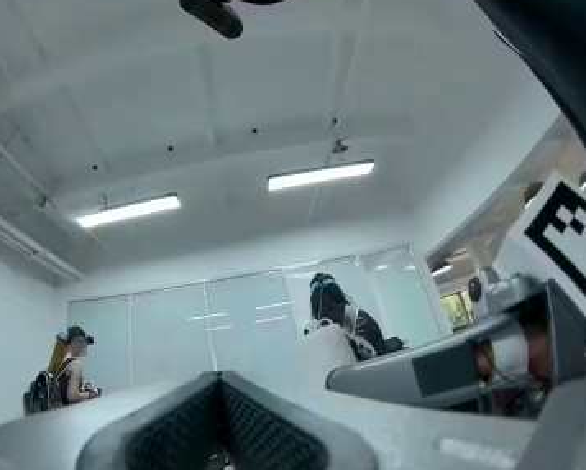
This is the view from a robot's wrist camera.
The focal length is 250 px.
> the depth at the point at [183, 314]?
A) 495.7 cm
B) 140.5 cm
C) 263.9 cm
C
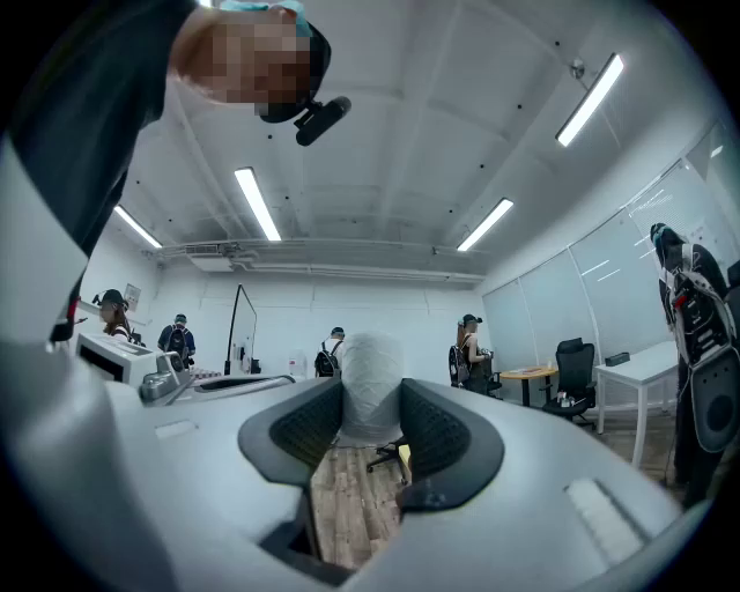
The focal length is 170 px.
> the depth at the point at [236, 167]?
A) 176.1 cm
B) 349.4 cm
A
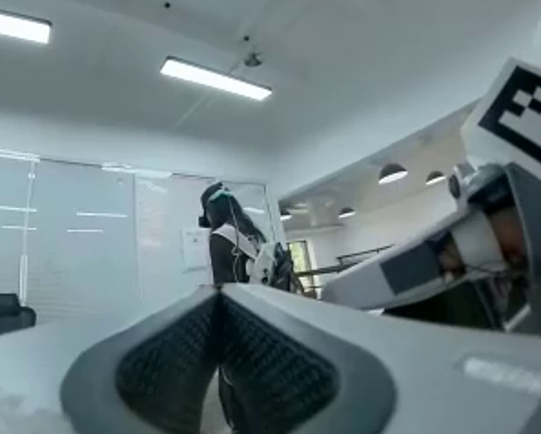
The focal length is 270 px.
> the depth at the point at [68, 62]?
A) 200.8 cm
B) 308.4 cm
A
